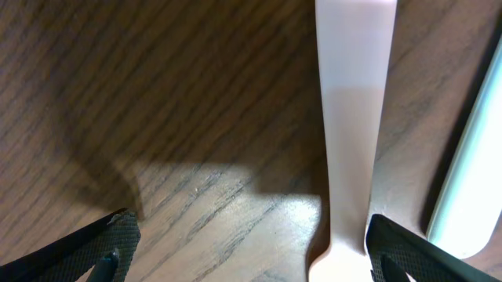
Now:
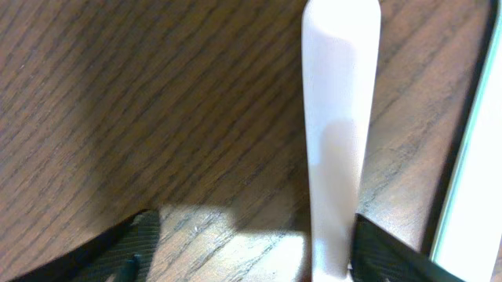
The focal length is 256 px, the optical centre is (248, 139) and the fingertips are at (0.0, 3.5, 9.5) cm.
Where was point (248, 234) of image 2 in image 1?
[249, 194]
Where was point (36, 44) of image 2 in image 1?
out of view
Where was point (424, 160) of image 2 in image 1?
[435, 118]
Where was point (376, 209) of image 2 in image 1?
[382, 170]
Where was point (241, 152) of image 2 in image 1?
[242, 110]
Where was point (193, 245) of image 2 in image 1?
[194, 206]
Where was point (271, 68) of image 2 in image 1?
[275, 16]
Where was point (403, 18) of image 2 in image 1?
out of view
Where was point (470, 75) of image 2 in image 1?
[494, 21]
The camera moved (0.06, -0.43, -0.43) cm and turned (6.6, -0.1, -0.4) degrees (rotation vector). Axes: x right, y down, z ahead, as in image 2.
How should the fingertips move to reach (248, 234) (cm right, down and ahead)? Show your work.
In image 1: (249, 194)
Lens distortion: small
Without the rotation = (249, 194) rotated by (-6.6, 0.1, 0.4) degrees = (249, 226)
Disparity in y = 226 − 234 = -8 px, too small to triangulate
Estimated depth ≈ 9.7 cm
Right of the camera = (x − centre x) × depth ÷ focal length = (248 − 248) × 9.7 ÷ 256 = 0.0 cm
Down from the camera = (y − centre y) × depth ÷ focal length = (234 − 139) × 9.7 ÷ 256 = 3.6 cm
Offset = (right, down, depth) − fingertips = (0.0, 3.6, 9.7) − (0.0, 3.5, 9.5) = (0.0, 0.1, 0.2) cm
Would the fingertips close on that exact spot? yes
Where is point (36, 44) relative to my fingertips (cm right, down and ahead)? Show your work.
In image 1: out of view, so can't triangulate
Estimated depth ≈ 8.2 cm
Right of the camera = (x − centre x) × depth ÷ focal length = (36 − 248) × 8.2 ÷ 256 = -6.8 cm
Down from the camera = (y − centre y) × depth ÷ focal length = (44 − 139) × 8.2 ÷ 256 = -3.0 cm
Offset = (right, down, depth) − fingertips = (-6.8, -3.0, 8.2) − (0.0, 3.5, 9.5) = (-6.8, -6.5, -1.3) cm
Would the fingertips close on that exact spot? no
